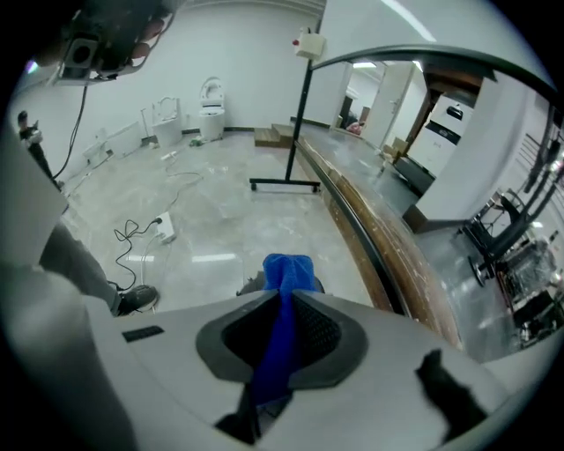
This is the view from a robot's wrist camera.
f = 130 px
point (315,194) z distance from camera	1126 millimetres.
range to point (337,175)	843 millimetres.
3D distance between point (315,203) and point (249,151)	1146 millimetres.
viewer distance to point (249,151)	1543 millimetres.
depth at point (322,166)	1021 millimetres.
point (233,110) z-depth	1899 millimetres.
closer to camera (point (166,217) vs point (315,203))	Point (166,217).
